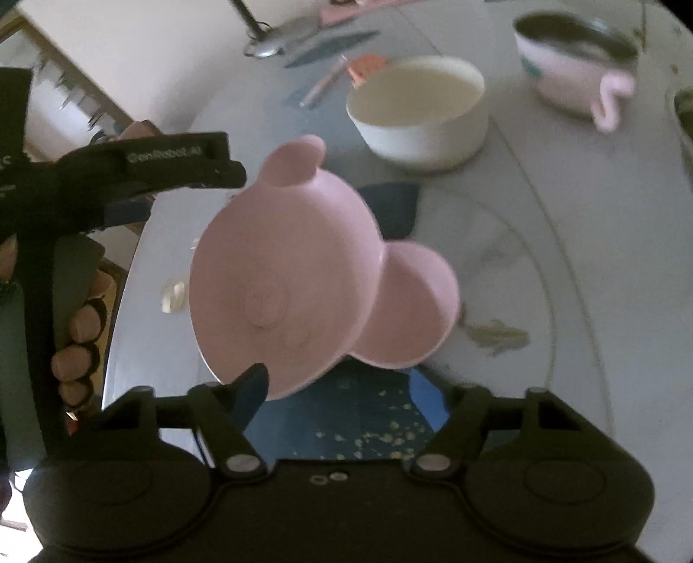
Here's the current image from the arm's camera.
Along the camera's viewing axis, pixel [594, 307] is 6 in out.
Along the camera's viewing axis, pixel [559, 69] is 6 in out.
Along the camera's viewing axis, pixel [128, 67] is 27 in out.
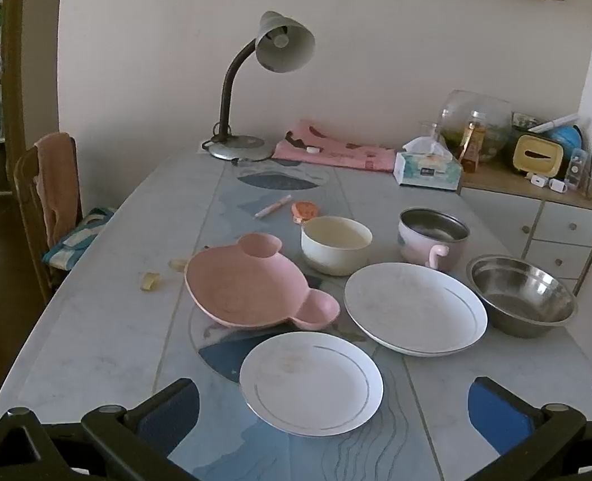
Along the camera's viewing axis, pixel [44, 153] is 44 in out.
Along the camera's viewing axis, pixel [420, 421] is 16 in out.
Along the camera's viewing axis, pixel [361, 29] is 47 in out.
